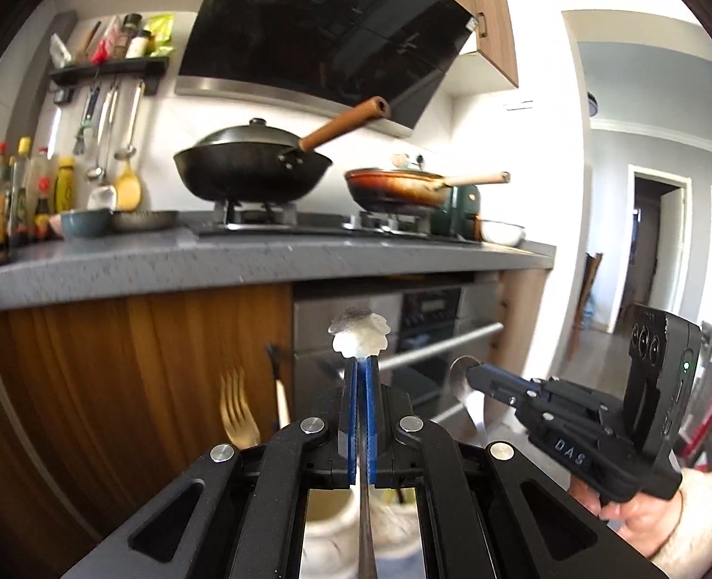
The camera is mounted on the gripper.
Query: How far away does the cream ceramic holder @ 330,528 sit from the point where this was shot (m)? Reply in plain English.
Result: The cream ceramic holder @ 330,528 sits about 0.137 m away.
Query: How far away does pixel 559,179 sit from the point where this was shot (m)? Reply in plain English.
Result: Pixel 559,179 sits about 0.877 m away.
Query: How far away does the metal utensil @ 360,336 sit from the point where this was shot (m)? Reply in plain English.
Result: The metal utensil @ 360,336 sits about 0.146 m away.
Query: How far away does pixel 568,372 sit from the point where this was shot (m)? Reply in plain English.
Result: Pixel 568,372 sits about 1.601 m away.
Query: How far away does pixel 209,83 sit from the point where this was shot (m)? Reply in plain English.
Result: Pixel 209,83 sits about 0.601 m away.
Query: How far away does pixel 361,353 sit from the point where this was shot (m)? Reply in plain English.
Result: Pixel 361,353 sits about 0.142 m away.
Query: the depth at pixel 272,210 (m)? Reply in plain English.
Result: About 0.617 m.
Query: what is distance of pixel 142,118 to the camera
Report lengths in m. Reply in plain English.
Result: The camera is 0.558 m from pixel 142,118.
